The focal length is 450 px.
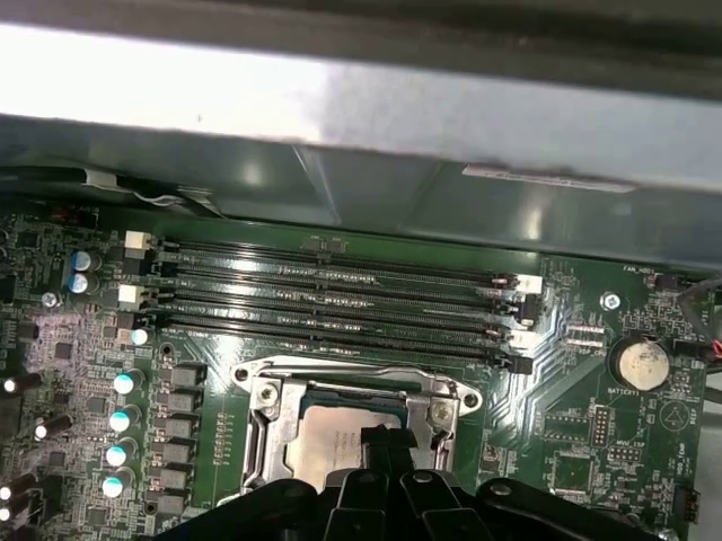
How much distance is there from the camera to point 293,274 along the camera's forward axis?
18.3 cm

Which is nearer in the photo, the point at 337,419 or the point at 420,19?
the point at 420,19

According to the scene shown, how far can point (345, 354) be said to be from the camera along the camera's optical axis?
18.3 cm

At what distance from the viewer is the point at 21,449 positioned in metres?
0.18

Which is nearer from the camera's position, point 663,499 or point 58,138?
point 58,138

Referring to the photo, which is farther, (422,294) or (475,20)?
(422,294)

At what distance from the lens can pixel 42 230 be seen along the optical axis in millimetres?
186

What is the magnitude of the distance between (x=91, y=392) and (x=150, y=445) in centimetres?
3.3

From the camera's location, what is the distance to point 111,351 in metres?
0.18

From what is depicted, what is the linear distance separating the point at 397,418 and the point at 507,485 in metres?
0.07

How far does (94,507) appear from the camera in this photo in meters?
0.18

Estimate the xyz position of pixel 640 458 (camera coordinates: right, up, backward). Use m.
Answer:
(0.117, -0.076, -0.184)

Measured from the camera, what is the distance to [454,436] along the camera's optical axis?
0.589 feet

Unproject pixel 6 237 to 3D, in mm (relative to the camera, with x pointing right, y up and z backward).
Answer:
(-149, 16, -186)

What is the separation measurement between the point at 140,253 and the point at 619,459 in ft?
0.69

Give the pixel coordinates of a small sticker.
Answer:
(547, 176)

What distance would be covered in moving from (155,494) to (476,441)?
13.6cm

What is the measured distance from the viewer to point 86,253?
0.18m
